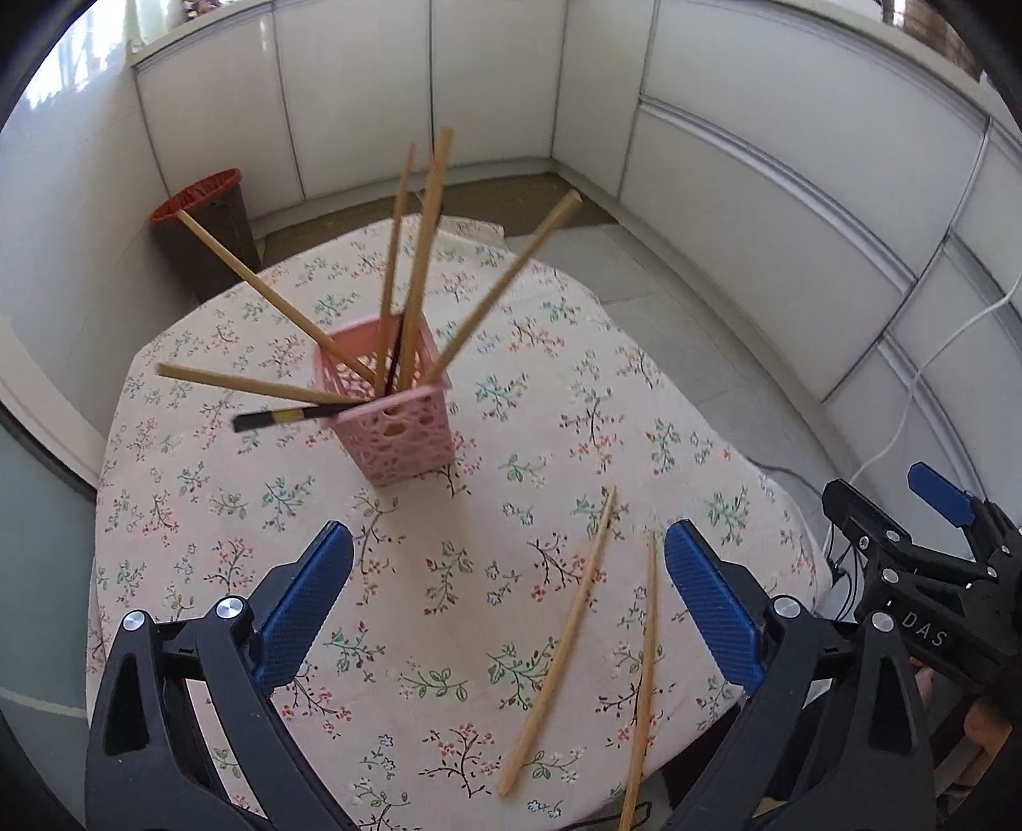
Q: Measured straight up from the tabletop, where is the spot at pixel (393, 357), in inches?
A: It's 3.0 inches up.
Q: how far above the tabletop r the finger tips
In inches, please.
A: The tips are 5.6 inches up.
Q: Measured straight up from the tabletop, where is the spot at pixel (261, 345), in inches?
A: It's 0.0 inches up.
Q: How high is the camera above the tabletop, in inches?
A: The camera is at 10.7 inches.
